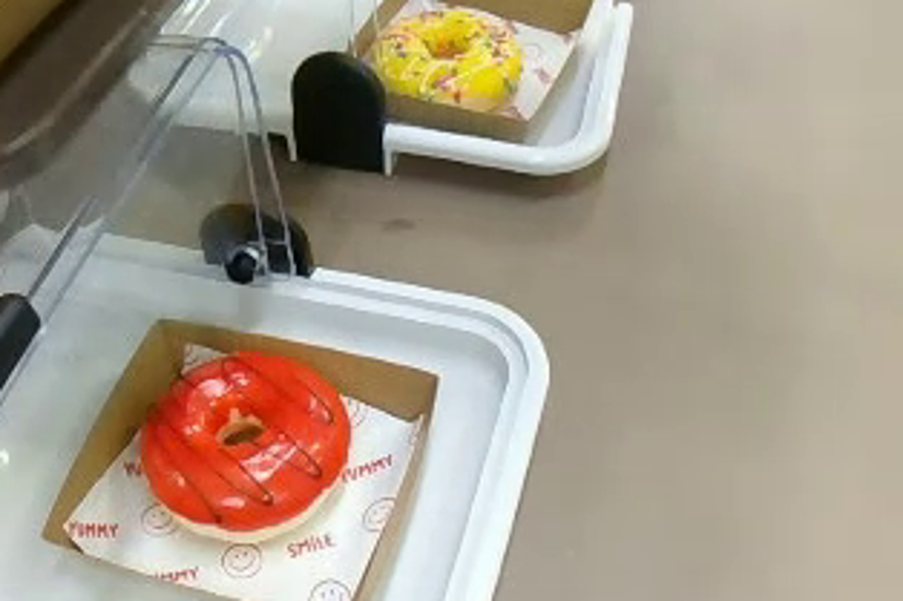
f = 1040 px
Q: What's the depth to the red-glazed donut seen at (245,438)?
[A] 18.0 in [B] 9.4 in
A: [A] 18.0 in
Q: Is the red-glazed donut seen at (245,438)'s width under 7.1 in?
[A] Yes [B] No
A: [A] Yes
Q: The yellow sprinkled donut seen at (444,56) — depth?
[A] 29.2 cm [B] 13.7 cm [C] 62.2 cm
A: [C] 62.2 cm
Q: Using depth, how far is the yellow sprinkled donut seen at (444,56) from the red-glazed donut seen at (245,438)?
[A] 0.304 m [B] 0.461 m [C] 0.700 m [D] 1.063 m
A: [A] 0.304 m
